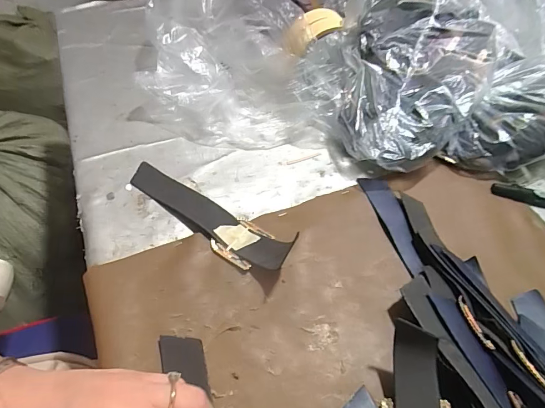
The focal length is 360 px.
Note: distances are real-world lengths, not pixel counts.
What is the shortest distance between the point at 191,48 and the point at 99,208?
233mm

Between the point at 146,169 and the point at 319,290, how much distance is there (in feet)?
0.75

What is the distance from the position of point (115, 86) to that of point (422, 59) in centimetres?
40.0

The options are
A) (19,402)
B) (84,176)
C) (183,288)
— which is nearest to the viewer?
(19,402)

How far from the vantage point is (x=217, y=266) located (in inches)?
13.15

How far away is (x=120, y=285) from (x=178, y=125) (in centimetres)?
21.1

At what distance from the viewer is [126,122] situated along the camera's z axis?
0.45 meters

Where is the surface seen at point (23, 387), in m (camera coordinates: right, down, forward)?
(-0.138, 0.102, 0.201)

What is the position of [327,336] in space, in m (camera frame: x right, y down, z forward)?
(0.046, 0.110, 0.303)

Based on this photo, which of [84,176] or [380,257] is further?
[84,176]

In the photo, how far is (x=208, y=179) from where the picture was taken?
402 millimetres

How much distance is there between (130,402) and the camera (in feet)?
0.63

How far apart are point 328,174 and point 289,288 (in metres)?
0.15

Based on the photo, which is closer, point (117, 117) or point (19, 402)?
point (19, 402)

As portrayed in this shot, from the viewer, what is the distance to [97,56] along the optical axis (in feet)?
1.77

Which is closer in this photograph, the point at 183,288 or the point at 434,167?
the point at 183,288

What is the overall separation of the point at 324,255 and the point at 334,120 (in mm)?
169

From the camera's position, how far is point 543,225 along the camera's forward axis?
1.305ft

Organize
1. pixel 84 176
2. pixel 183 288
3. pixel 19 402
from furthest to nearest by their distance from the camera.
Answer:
pixel 84 176 > pixel 183 288 > pixel 19 402

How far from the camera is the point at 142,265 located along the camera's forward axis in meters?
0.33

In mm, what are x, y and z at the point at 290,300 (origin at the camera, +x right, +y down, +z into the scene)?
(16, 85, 321)

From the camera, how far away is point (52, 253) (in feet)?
2.36

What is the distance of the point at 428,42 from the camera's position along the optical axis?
0.45 m
